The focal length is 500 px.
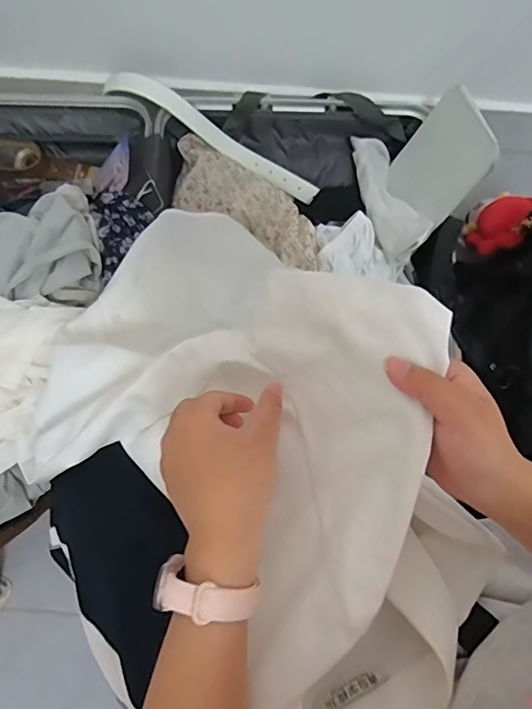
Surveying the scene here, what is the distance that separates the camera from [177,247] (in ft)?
2.042

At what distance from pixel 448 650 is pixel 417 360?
0.623 feet

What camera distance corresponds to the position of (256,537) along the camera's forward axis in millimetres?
304

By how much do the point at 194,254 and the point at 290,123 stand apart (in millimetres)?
285

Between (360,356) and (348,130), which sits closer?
(360,356)

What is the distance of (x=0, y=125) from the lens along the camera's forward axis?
2.405 ft

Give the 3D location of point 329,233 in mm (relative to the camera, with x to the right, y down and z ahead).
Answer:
(88, -169, 698)

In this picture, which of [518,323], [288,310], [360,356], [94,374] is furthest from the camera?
[518,323]

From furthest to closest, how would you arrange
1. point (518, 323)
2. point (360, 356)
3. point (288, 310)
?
point (518, 323) > point (288, 310) > point (360, 356)

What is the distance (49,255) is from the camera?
0.574m

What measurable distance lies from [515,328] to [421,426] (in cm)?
40.4

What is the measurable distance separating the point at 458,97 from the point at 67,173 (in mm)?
585

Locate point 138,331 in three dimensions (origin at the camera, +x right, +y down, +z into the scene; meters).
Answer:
(-0.144, -0.026, 0.560)

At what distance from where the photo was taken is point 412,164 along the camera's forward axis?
28.20 inches

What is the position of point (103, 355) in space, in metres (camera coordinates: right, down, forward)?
(-0.153, 0.001, 0.469)

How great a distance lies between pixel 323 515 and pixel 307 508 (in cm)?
1.5

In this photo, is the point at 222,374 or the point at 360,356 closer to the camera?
the point at 360,356

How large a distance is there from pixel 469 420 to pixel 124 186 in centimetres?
58.8

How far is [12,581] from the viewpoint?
2.256 ft

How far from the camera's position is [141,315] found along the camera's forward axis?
0.573m

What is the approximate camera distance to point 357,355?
32.0 centimetres

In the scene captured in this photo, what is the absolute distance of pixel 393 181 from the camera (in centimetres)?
74.9

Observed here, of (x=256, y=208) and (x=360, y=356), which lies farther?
(x=256, y=208)
